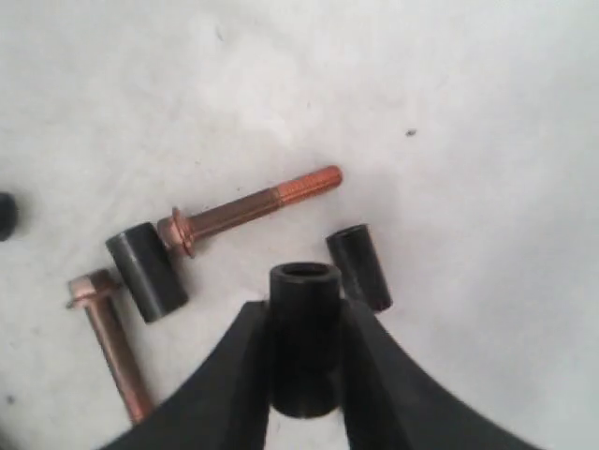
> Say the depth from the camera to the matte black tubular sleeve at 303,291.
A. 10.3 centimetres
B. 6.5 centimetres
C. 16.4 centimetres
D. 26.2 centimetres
A
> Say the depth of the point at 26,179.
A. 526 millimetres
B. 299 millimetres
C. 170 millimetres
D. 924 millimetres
C
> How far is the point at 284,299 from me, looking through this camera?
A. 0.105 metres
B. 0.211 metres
A
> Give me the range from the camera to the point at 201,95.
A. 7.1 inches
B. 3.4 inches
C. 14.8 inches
A
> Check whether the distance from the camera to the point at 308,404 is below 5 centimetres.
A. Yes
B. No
B
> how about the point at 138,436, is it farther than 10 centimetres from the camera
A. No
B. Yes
A
